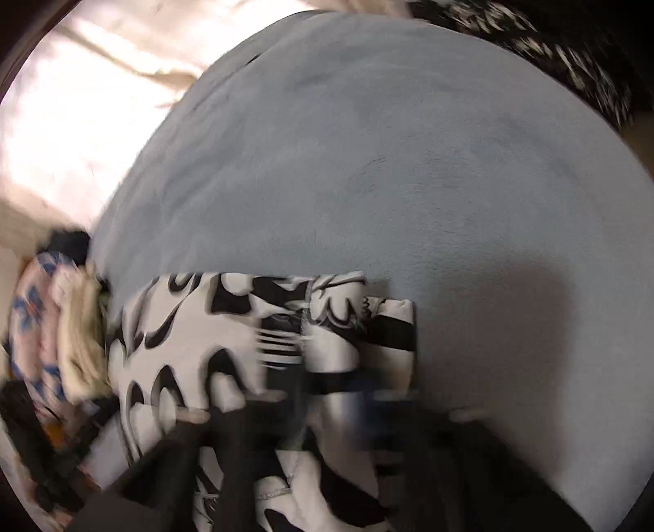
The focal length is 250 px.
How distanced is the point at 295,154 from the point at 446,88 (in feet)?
0.512

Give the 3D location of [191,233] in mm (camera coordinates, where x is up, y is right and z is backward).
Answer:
(60, -171, -275)

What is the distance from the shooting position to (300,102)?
0.237 meters

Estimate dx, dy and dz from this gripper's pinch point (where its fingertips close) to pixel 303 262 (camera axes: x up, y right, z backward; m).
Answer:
(0.051, -0.018, -0.047)

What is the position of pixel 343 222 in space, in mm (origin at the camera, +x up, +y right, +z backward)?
(41, 11, -168)

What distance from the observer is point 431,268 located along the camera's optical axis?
132 mm

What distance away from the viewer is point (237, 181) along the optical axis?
25.2 cm

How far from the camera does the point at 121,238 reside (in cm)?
49.0

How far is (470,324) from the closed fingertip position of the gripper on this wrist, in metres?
0.076

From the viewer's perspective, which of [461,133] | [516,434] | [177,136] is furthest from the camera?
[177,136]

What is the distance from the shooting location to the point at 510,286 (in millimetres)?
107

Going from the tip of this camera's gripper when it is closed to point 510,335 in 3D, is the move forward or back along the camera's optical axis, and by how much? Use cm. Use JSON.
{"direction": "back", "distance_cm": 2.8}

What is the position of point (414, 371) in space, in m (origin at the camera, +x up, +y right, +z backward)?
(-0.047, 0.046, -0.121)

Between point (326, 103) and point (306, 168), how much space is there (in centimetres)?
9.1

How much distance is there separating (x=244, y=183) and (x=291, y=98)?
0.134m

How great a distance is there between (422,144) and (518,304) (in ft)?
0.410

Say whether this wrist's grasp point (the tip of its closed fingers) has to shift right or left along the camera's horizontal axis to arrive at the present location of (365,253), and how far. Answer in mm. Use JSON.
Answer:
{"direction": "right", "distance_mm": 22}

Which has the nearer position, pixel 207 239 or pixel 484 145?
pixel 484 145

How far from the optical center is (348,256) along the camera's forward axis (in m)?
0.160

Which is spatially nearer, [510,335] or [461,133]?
[510,335]

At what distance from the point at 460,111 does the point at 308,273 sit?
175 millimetres

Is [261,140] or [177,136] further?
[177,136]

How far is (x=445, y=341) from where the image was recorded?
118 mm

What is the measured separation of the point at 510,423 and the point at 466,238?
0.347 ft

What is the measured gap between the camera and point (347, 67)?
21.7cm

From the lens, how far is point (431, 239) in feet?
0.444

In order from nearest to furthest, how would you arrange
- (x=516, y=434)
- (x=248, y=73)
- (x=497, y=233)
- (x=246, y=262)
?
(x=516, y=434), (x=497, y=233), (x=246, y=262), (x=248, y=73)
